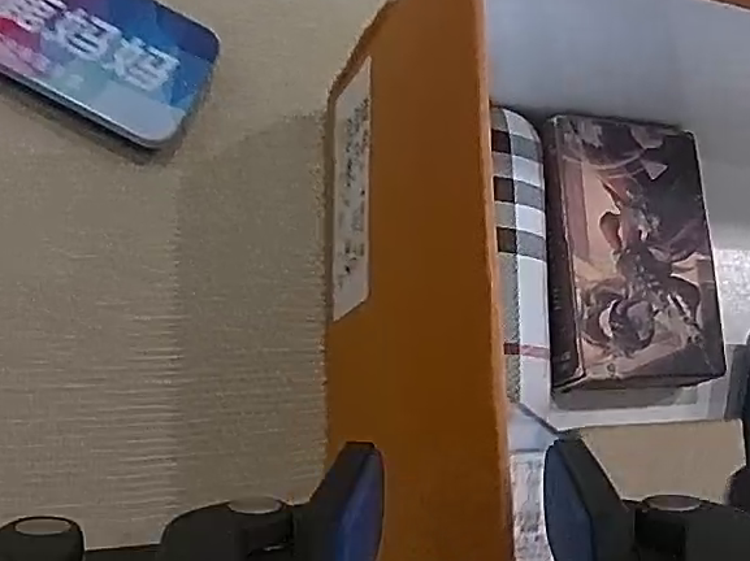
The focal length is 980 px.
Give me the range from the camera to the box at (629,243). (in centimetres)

30.1

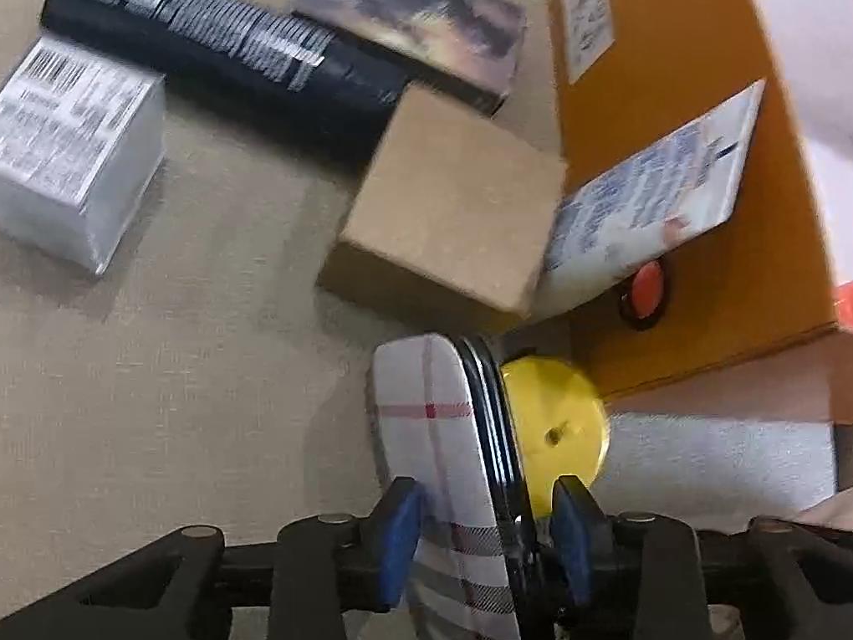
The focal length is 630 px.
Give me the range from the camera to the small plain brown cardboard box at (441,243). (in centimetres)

17.7

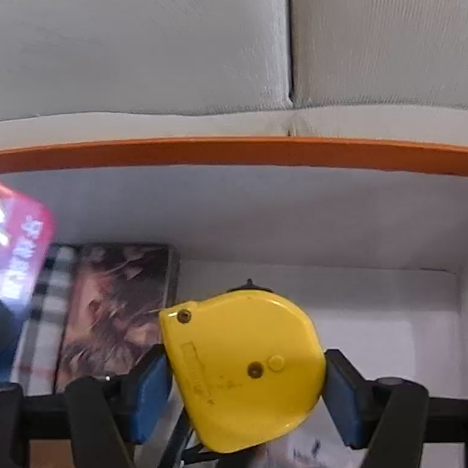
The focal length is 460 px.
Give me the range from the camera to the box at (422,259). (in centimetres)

24.7

